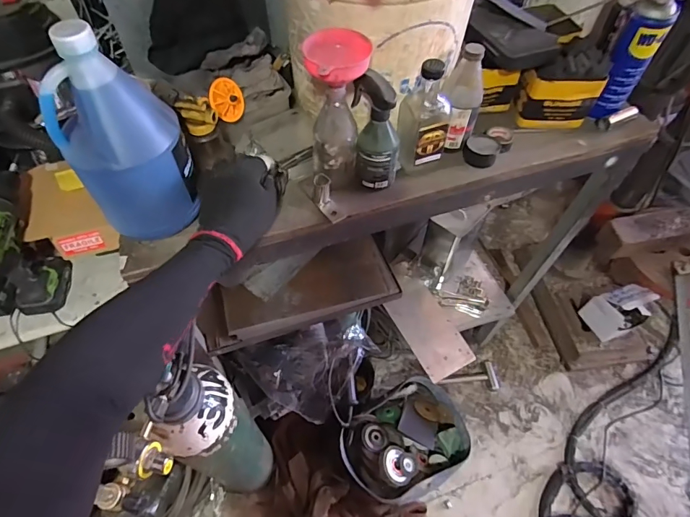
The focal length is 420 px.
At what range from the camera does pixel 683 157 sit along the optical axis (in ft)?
6.04

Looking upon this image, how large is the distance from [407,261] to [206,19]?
90.7 centimetres

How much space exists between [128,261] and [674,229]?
1366 mm

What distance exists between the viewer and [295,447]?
132.4cm

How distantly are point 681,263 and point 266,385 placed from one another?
1.20 m

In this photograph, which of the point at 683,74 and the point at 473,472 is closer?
the point at 683,74

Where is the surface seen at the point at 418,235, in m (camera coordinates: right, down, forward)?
(0.240, -0.077, 1.403)

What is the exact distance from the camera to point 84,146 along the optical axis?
483 mm

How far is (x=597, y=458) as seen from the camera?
1433 millimetres

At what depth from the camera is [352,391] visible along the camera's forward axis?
106.5cm

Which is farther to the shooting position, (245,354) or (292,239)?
(245,354)

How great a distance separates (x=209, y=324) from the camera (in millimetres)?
899

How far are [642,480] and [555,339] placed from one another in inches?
19.65

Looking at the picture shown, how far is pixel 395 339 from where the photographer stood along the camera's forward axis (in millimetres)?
1214

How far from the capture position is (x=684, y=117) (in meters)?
1.12

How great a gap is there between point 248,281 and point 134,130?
0.51 m

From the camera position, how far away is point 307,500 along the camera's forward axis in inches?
49.19

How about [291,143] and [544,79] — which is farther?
[291,143]

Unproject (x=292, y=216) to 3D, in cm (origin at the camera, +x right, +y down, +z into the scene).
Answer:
(-8.1, -6.5, 64.2)

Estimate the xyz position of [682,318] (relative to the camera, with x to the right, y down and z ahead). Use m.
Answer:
(0.893, 0.158, 1.170)

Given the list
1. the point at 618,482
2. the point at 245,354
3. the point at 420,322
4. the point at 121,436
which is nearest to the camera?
the point at 121,436

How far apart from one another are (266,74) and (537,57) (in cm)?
43.0

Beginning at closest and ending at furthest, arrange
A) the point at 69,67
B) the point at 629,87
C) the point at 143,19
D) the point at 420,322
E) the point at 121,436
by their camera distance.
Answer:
the point at 69,67 < the point at 121,436 < the point at 143,19 < the point at 629,87 < the point at 420,322
